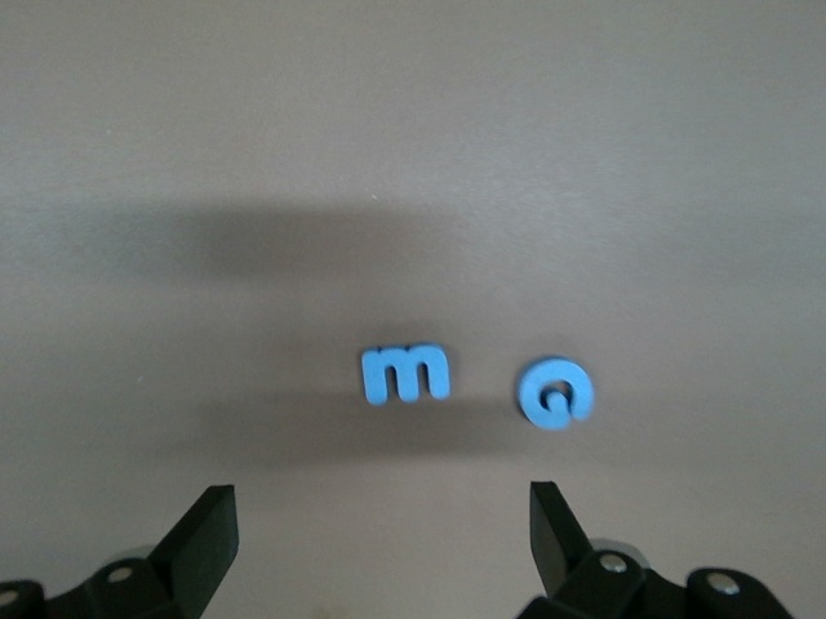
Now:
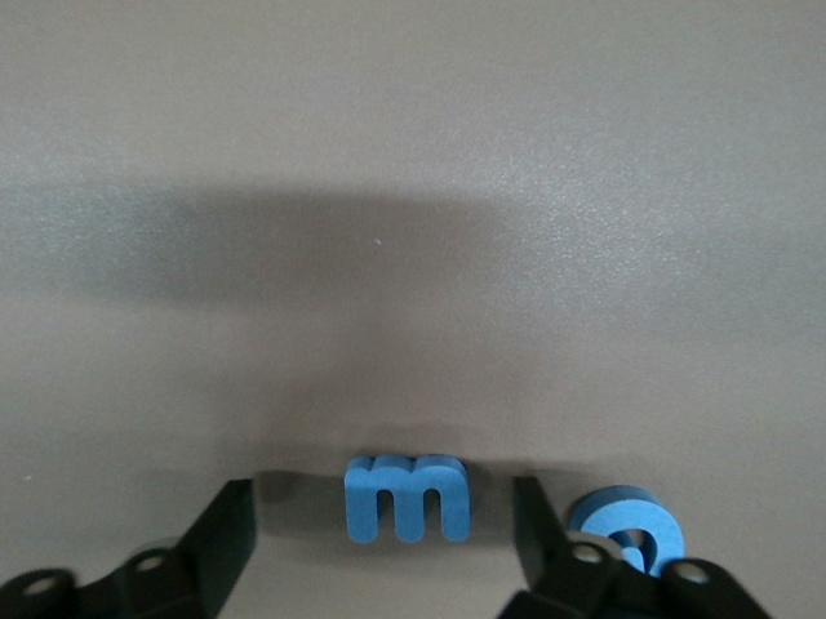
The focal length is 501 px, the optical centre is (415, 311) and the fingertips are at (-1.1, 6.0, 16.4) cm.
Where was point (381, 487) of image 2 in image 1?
[387, 364]
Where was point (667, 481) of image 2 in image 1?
[581, 348]
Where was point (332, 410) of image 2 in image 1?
[349, 316]
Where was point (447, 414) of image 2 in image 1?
[428, 314]
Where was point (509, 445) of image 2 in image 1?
[471, 331]
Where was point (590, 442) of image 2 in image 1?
[528, 328]
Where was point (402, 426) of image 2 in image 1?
[398, 322]
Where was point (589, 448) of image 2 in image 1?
[527, 331]
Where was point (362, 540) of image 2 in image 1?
[376, 403]
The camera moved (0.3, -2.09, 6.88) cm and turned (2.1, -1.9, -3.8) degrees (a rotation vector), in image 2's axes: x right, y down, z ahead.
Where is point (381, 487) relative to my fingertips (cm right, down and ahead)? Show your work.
Match in image 1: (387, 364)
Lens distortion: small
Corrected for the turn = (387, 364) rotated by (-2.1, 1.9, 3.8) degrees = (399, 381)
Shift in y = 381 - 487 = -106 px
Pixels from centre = 381 - 311 = 70 px
Depth = (focal length * move down - pixels from centre * move ahead) / shift = (501 * (-2.09) - 70 * 6.88) / (-106) = (-1047.09 - 481.6) / (-106) = -1528.69 / (-106) = 14.4 cm
Right of the camera = (x - centre x) * depth / focal length = (381 - 415) * 14.4 / 501 = -1.0 cm
Down from the camera = (y - centre y) * depth / focal length = (487 - 311) * 14.4 / 501 = 5.1 cm
Offset = (right, down, depth) - fingertips = (-1.0, 5.1, 14.4) - (-1.1, 6.0, 16.4) = (0.1, -0.9, -2.0) cm
Between the fingers? maybe
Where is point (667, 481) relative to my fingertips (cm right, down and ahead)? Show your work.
Match in image 1: (581, 348)
Lens distortion: small
Corrected for the turn = (581, 348) rotated by (-2.1, 1.9, 3.8) degrees = (597, 379)
Shift in y = 379 - 481 = -102 px
Pixels from centre = 379 - 311 = 68 px
Depth = (focal length * move down - pixels from centre * move ahead) / shift = (501 * (-2.09) - 68 * 6.88) / (-102) = (-1047.09 - 467.84) / (-102) = -1514.93 / (-102) = 14.9 cm
Right of the camera = (x - centre x) * depth / focal length = (667 - 415) * 14.9 / 501 = 7.5 cm
Down from the camera = (y - centre y) * depth / focal length = (481 - 311) * 14.9 / 501 = 5.1 cm
Offset = (right, down, depth) - fingertips = (7.5, 5.1, 14.9) - (-1.1, 6.0, 16.4) = (8.6, -0.9, -1.5) cm
Between the fingers? no
